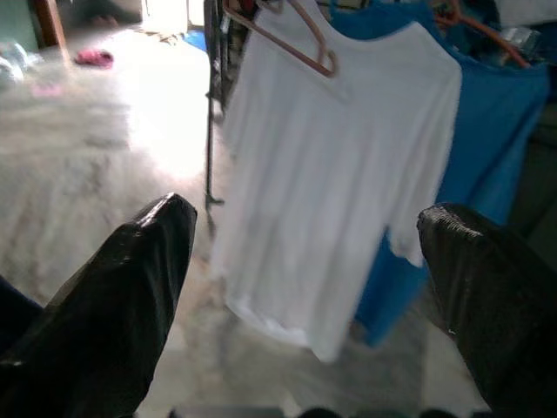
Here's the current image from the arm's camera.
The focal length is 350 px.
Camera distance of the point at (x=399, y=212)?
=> Roughly 23.3in.
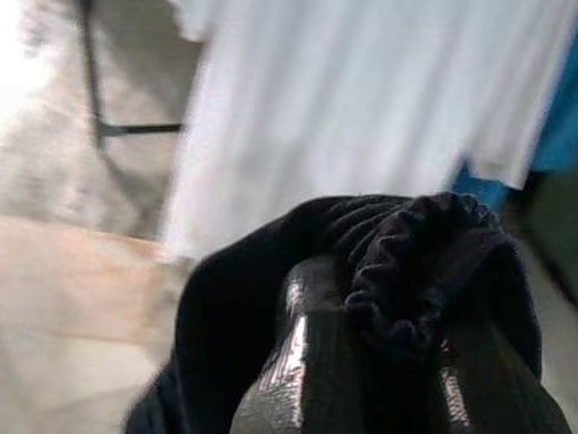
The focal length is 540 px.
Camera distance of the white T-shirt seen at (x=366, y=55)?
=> Roughly 24.2in.
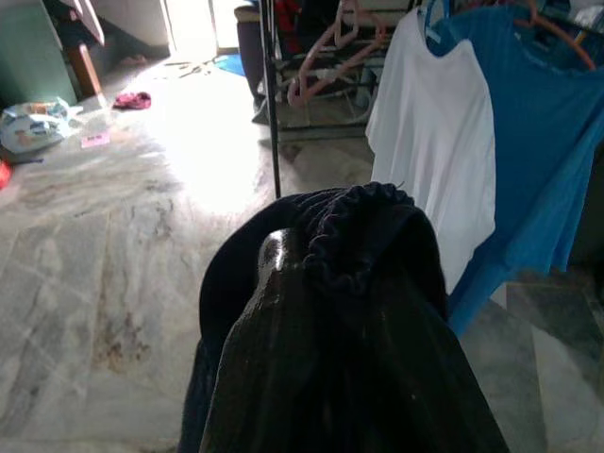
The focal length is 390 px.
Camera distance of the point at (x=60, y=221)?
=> Roughly 51.1in.
